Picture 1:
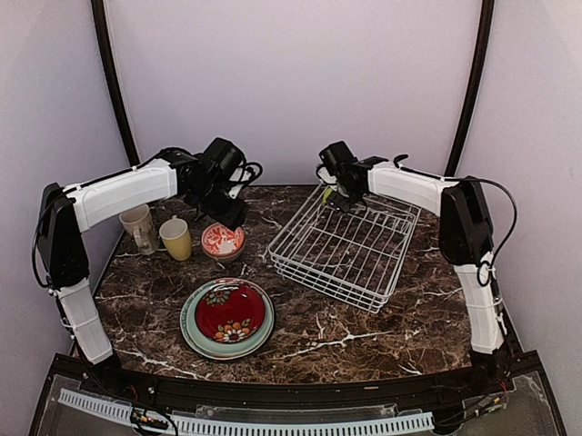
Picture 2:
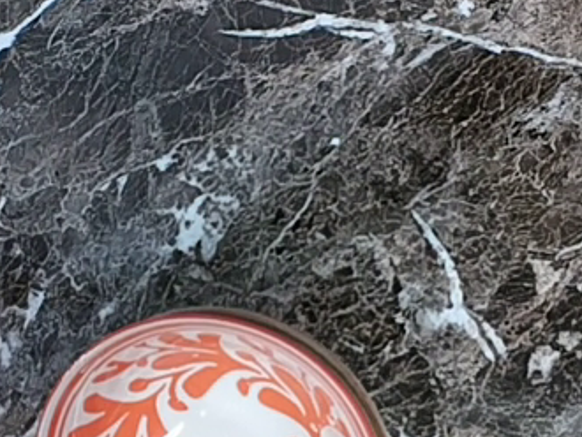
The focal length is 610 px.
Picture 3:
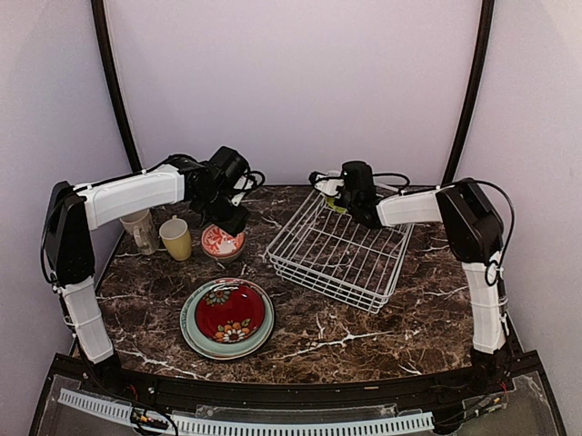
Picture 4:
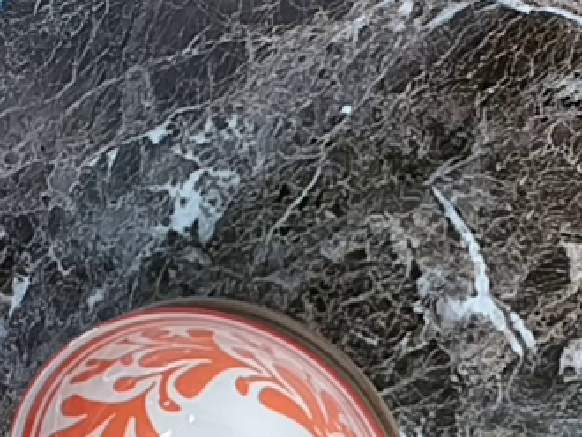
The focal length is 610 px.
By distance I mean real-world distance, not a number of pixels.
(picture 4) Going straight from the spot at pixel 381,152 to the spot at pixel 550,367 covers 103 millimeters.
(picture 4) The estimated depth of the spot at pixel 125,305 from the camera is 240 millimeters.
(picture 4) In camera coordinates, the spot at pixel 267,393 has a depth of 188 millimeters.
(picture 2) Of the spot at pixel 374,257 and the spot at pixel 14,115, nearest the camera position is the spot at pixel 374,257.
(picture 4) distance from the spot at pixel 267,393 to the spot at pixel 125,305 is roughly 82 millimeters
